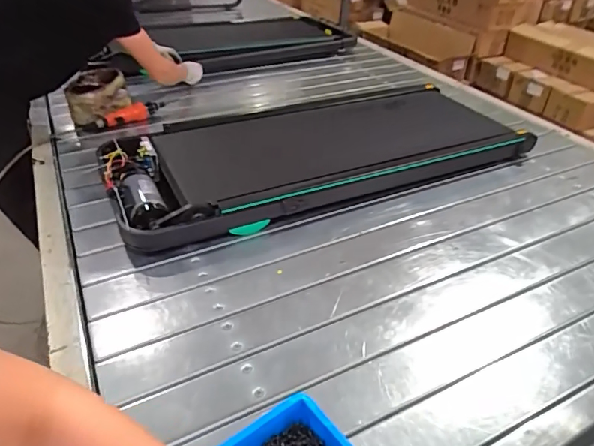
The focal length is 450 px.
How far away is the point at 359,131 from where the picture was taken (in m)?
1.434

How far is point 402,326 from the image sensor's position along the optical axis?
844 mm

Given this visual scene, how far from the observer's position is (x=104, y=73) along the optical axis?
1.407 metres

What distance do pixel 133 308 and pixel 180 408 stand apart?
0.236 metres

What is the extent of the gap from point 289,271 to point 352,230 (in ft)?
0.724

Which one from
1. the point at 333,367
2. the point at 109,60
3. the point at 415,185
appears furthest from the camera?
the point at 109,60

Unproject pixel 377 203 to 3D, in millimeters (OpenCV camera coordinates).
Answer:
(206, -49, 1160)

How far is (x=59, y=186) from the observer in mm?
1149

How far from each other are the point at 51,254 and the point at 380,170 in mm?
779

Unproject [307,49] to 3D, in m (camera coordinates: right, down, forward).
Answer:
(0.044, -0.745, 1.956)

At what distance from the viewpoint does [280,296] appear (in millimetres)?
891

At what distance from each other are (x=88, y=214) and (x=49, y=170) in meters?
0.229

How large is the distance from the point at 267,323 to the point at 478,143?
2.675 ft

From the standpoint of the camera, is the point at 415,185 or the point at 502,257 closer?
the point at 502,257

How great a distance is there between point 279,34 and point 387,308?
153.5 cm

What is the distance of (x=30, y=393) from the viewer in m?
0.303

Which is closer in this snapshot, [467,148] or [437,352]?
[437,352]

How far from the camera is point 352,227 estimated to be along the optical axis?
109.5 centimetres

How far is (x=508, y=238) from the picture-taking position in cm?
105.8

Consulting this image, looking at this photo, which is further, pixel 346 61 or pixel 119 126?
pixel 346 61

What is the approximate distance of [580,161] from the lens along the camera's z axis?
130.9cm

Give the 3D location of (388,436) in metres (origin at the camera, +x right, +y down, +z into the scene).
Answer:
(0.136, 0.316, 0.673)

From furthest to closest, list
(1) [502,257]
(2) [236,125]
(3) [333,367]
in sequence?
1. (2) [236,125]
2. (1) [502,257]
3. (3) [333,367]
